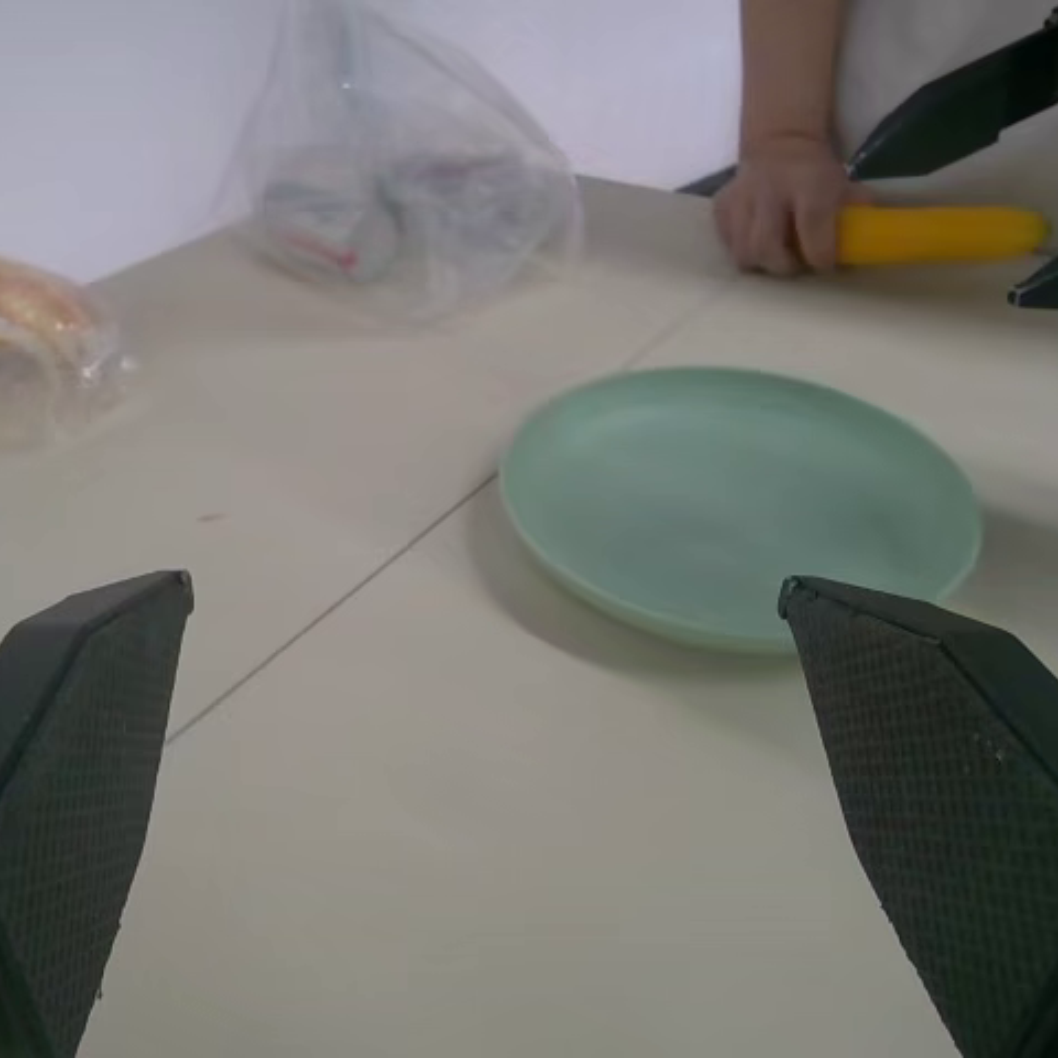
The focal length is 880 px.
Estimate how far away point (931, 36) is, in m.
0.561
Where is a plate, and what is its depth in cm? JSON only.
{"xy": [668, 494], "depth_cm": 39.0}
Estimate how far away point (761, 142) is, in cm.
64.0
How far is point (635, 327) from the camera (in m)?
0.544
